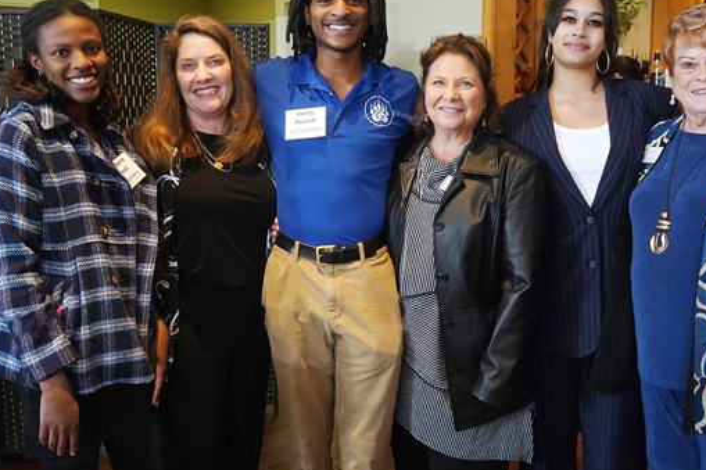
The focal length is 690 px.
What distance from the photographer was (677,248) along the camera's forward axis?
4.89 feet

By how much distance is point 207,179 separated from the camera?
5.88 feet

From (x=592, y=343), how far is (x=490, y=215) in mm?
414

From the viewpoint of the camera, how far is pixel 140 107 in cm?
314

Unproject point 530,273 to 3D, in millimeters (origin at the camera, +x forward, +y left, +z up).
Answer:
(1605, -413, -90)

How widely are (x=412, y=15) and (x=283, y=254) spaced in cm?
238

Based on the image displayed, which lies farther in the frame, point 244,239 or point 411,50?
point 411,50

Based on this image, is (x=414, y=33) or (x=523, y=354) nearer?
(x=523, y=354)

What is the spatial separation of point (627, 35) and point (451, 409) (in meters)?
4.98

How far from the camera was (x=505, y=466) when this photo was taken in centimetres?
178

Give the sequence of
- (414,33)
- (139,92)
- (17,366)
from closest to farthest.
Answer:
(17,366), (139,92), (414,33)

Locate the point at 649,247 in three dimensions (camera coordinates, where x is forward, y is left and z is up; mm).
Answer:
(1535, -663, -27)

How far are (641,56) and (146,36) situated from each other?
444 centimetres

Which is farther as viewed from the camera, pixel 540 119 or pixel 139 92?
pixel 139 92

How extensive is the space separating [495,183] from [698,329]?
54 centimetres

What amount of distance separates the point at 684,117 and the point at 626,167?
17 cm

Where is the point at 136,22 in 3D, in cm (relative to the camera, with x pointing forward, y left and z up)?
(307, 96, 94)

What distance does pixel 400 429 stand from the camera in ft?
6.48

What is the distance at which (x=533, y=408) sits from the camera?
1.78 metres

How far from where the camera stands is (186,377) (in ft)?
6.00

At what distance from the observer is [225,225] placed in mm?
1806

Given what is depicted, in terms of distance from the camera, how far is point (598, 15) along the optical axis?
5.48 feet

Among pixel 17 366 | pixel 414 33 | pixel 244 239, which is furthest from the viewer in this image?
pixel 414 33
